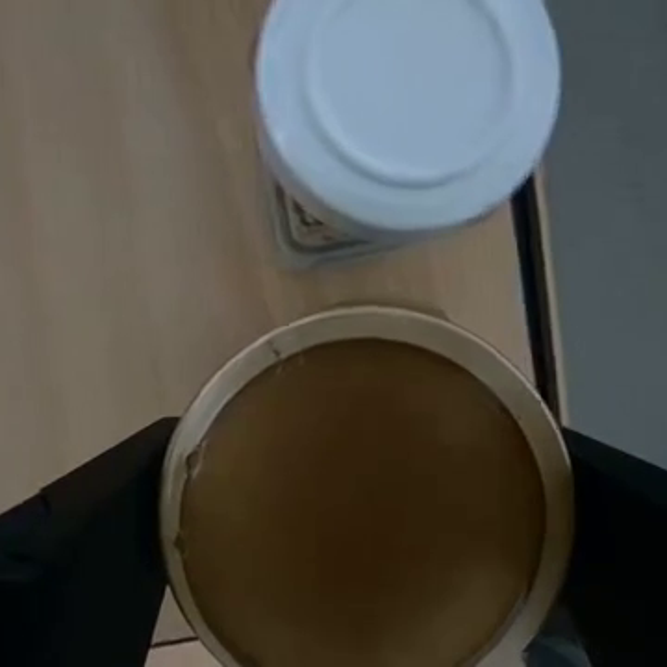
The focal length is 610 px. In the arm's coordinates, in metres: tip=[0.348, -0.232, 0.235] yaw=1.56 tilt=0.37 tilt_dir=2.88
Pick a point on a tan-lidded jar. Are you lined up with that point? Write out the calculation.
Tan-lidded jar: at (365, 491)
Going straight down, the gripper lands at: (354, 439)
Error right in the image ≈ -0.003 m
Error up in the image ≈ -0.003 m
Image right, in the arm's axes = (cos(yaw), sin(yaw)) = (cos(1.56), sin(1.56)) = (0.011, 1.000)
Image up, in the arm's axes = (-sin(yaw), cos(yaw)) = (-1.000, 0.011)
Move = error right × image right + error up × image up = -0.003 × (0.011, 1.000) + (-0.003) × (-1.000, 0.011) = (0.003, -0.003) m
New position = tip + move = (0.348, -0.232) + (0.003, -0.003) = (0.351, -0.235) m
Distance to move = √(0.003² + (-0.003)²) = 0.004 m
Lined up (within 0.02 m)? 0.004 < 0.02, so yes
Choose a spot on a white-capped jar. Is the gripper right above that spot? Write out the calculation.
White-capped jar: at (406, 102)
Going straight down, the gripper lands at: (354, 439)
Error right in the image ≈ 0.003 m
Error up in the image ≈ 0.052 m
Image right, in the arm's axes = (cos(yaw), sin(yaw)) = (cos(1.56), sin(1.56)) = (0.011, 1.000)
Image up, in the arm's axes = (-sin(yaw), cos(yaw)) = (-1.000, 0.011)
Move = error right × image right + error up × image up = 0.003 × (0.011, 1.000) + 0.052 × (-1.000, 0.011) = (-0.052, 0.004) m
New position = tip + move = (0.348, -0.232) + (-0.052, 0.004) = (0.296, -0.228) m
Distance to move = √((-0.052)² + 0.004²) = 0.052 m
Lined up (within 0.02 m)? 0.052 ≥ 0.02, so no
